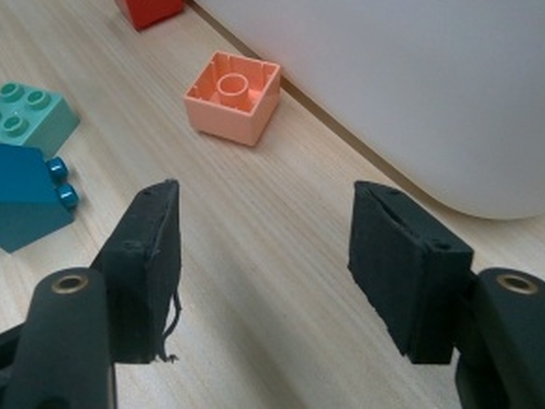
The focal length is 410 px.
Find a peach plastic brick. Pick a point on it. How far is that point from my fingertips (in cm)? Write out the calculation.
Where the fingertips would meet: at (262, 208), depth ≈ 11.2 cm
Peach plastic brick: at (232, 96), depth ≈ 16.8 cm
Ahead = object depth - fingertip depth = 16.8 - 11.2 = 5.6 cm
Right of the fingertips ≈ -0.8 cm
Down from the fingertips ≈ -4.3 cm
Straight-line distance = sqrt(ahead^2 + right^2 + down^2) = sqrt(5.6^2 + (-0.8)^2 + (-4.3)^2) = 7.1 cm
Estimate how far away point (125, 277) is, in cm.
6.9
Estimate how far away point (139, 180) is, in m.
0.177
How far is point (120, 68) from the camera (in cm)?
21.8
